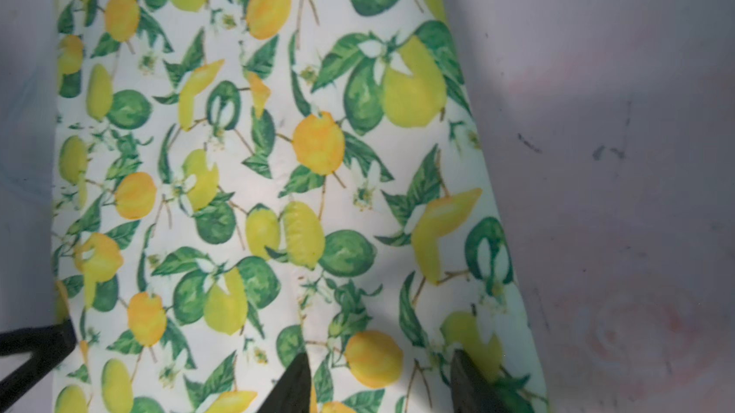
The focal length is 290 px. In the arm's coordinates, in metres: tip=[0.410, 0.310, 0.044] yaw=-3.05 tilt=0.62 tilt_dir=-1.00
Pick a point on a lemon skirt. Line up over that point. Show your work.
Lemon skirt: pixel (275, 210)
Where the gripper would land: (387, 342)
Error right in the picture ≈ -0.047 m
Error up in the picture ≈ 0.047 m
Picture right, in the arm's axes = (cos(yaw), sin(yaw)) = (cos(-3.05), sin(-3.05)) = (-0.996, -0.091)
Picture up, in the arm's axes = (-sin(yaw), cos(yaw)) = (0.091, -0.996)
Move = error right · picture right + error up · picture up = -0.047 · (-0.996, -0.091) + 0.047 · (0.091, -0.996) = (0.051, -0.043) m
Goal = tip + move = (0.410, 0.310) + (0.051, -0.043) = (0.461, 0.267) m
Distance to move = √(0.051² + (-0.043)²) = 0.067 m
Lined up before moving (within 0.02 m)? 0.067 ≥ 0.02, so no
